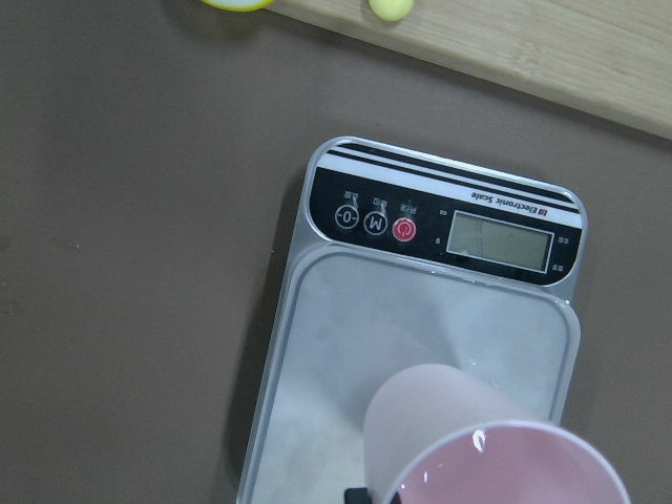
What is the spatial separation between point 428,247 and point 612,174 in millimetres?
122

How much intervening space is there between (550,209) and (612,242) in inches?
2.24

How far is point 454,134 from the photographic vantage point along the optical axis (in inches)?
10.37

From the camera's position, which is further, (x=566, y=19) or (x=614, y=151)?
(x=614, y=151)

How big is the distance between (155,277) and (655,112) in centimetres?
27.6

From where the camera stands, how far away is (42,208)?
24.2cm

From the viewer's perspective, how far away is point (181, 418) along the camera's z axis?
25.4 cm

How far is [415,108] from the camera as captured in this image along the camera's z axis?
0.260m

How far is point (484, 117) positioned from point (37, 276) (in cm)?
24.6

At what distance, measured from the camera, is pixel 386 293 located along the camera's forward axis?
22.6cm

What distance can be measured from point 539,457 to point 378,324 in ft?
0.280

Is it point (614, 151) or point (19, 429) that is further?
point (614, 151)

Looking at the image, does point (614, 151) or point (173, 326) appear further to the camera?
point (614, 151)

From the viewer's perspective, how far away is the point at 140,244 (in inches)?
9.76

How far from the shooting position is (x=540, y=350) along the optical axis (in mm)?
236

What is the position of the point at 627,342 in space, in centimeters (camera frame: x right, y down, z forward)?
(16.8, 5.1, 28.1)

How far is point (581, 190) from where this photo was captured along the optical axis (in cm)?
27.3

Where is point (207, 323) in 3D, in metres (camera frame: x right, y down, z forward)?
(-0.067, 0.036, 0.253)

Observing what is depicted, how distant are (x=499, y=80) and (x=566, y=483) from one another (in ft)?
0.636

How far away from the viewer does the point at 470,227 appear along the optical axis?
0.245 meters

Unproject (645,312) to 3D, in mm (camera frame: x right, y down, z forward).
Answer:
(178, 33, 282)
